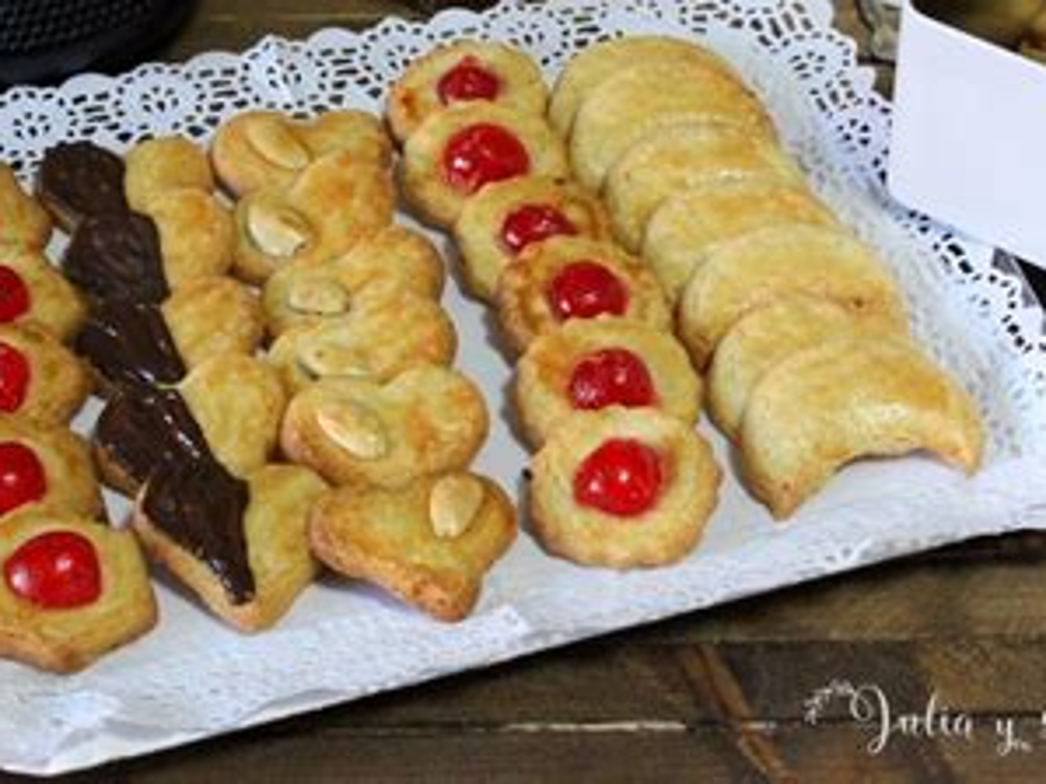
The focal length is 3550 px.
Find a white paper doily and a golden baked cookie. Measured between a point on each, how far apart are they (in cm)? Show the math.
White paper doily: at (344, 624), depth: about 89.8 cm
Golden baked cookie: at (848, 418), depth: about 93.0 cm
Gap across the image: about 14.0 cm
Depth gap = 93.0 - 89.8 = 3.2 cm
Distance = sqrt(gap across the image^2 + depth gap^2) = sqrt(14.0^2 + 3.2^2) = 14.4 cm
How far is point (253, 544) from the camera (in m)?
0.900
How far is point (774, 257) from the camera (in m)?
0.974
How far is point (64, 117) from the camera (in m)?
1.060
